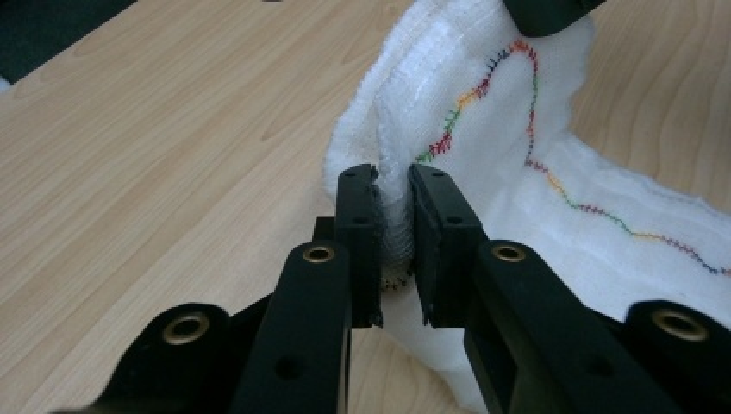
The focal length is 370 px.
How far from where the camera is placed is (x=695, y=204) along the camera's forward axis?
17.5 centimetres

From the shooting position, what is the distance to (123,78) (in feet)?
0.81

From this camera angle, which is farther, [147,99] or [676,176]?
[147,99]

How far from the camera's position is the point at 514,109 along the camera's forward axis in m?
0.15

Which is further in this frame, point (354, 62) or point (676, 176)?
point (354, 62)

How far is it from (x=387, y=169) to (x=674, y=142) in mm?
192

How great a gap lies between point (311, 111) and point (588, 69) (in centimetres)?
17.2

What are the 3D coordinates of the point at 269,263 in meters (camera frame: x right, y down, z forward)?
(-0.045, 0.027, 0.179)

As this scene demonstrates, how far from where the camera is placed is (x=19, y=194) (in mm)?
207

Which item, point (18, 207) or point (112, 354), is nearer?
point (112, 354)

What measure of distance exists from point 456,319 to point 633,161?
0.17m

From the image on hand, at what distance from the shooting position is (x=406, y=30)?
0.381 ft

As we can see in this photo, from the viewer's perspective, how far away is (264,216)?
191mm

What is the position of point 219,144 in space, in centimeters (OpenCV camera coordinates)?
(-8.3, -3.6, 21.6)

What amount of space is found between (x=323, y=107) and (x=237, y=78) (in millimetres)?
65

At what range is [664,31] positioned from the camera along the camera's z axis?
9.44 inches

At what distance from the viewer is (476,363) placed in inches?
2.97

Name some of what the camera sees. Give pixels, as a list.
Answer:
- cloth (481, 147)
